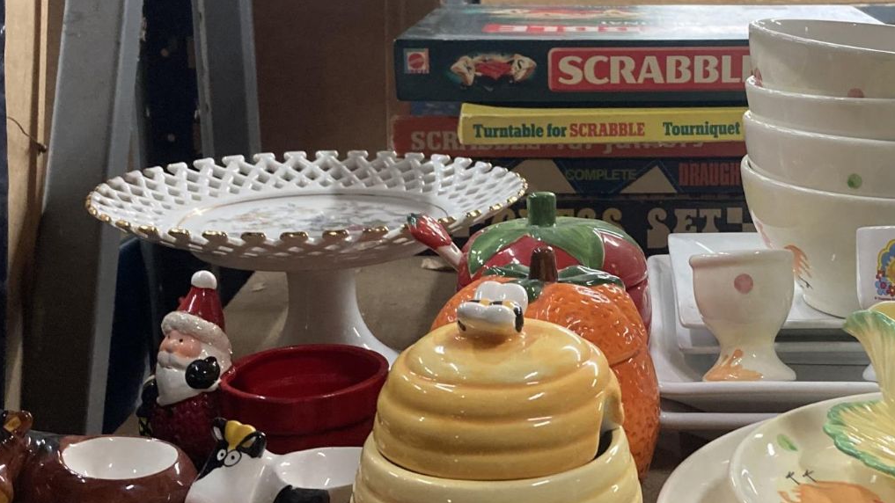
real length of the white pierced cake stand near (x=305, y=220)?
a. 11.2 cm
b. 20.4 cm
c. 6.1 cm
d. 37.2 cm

b

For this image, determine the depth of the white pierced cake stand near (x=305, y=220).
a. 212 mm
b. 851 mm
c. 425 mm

b

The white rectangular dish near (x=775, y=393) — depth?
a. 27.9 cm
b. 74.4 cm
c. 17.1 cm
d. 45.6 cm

b

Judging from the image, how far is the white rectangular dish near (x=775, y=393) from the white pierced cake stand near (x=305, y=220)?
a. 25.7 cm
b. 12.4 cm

a

